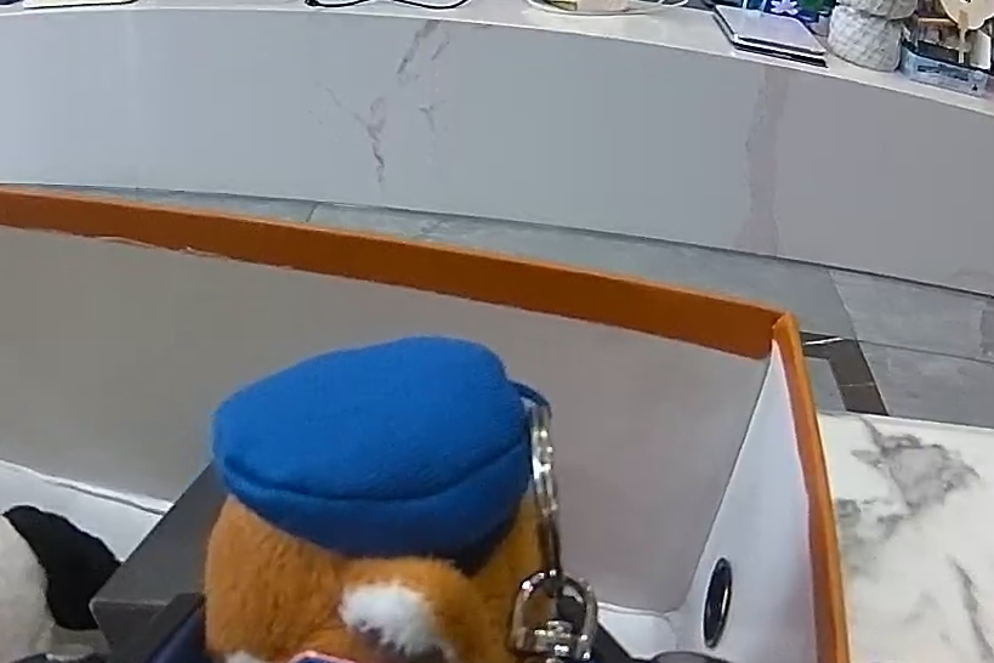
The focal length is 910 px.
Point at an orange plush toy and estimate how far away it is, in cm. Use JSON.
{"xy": [376, 526], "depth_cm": 10.3}
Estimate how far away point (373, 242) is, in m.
0.22
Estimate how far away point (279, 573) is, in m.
0.11
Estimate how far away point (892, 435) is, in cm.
34.3
